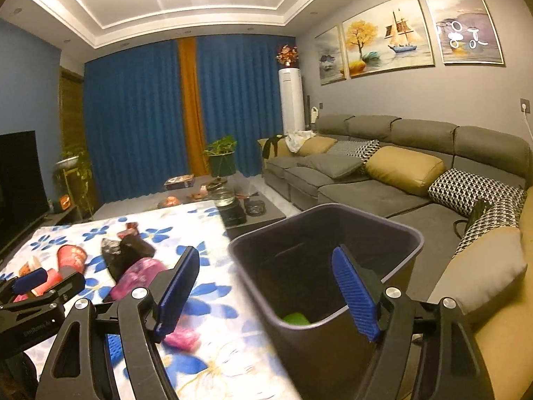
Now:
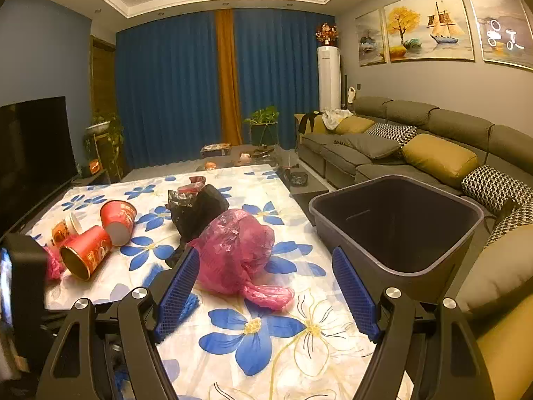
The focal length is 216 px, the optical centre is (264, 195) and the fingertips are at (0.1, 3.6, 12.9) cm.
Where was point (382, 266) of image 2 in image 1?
[273, 318]
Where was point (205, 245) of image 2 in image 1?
[121, 291]
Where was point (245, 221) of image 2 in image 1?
[152, 269]
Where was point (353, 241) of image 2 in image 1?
[254, 289]
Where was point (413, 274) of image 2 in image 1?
[307, 326]
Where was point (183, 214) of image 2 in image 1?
[113, 260]
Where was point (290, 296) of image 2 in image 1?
[195, 338]
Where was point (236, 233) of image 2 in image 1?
[144, 281]
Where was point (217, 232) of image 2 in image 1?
[129, 279]
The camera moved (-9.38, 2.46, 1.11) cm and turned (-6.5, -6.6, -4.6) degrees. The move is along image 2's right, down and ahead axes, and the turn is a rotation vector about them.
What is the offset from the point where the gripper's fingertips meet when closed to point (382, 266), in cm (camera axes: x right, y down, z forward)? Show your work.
Match in image 1: (273, 318)
Lens distortion: too large to triangulate
Depth by eye ≈ 17.9 cm
Right of the camera ≈ 11.4 cm
Down from the camera ≈ 6.8 cm
From the fingertips = (right, down, depth) − fingertips = (11.4, 6.8, 17.9) − (0.1, 3.6, 12.9) = (11.3, 3.2, 5.0) cm
Would closing now pinch that exact spot? no
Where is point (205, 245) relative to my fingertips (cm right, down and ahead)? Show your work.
Match in image 1: (121, 291)
Lens distortion: too large to triangulate
Depth by eye ≈ 22.6 cm
Right of the camera ≈ -6.5 cm
Down from the camera ≈ 5.4 cm
From the fingertips = (right, down, depth) − fingertips = (-6.5, 5.4, 22.6) − (0.1, 3.6, 12.9) = (-6.6, 1.8, 9.7) cm
Would closing now pinch that exact spot? no
